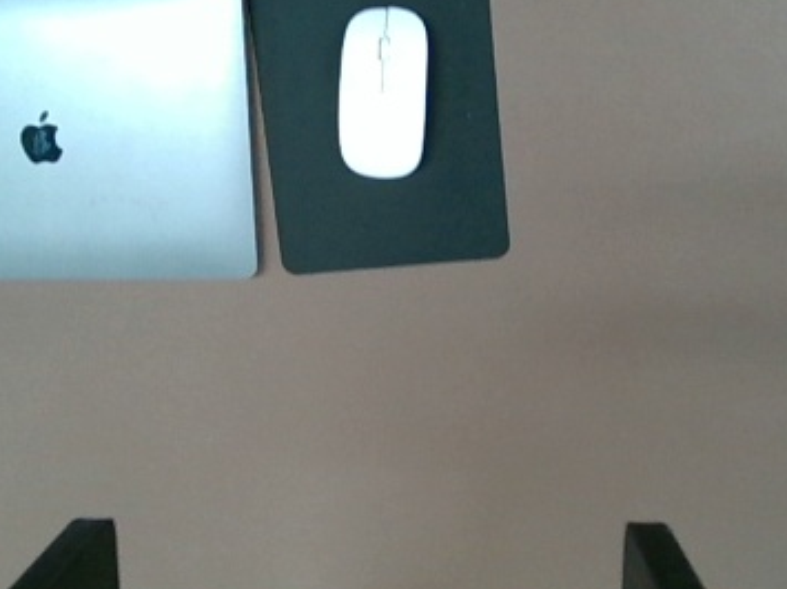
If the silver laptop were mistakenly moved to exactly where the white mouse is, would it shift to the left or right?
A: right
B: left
A
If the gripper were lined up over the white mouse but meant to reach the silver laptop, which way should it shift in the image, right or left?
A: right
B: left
B
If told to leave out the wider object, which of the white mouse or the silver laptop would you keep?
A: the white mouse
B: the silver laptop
A
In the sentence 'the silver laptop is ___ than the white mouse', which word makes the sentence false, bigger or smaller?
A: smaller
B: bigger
A
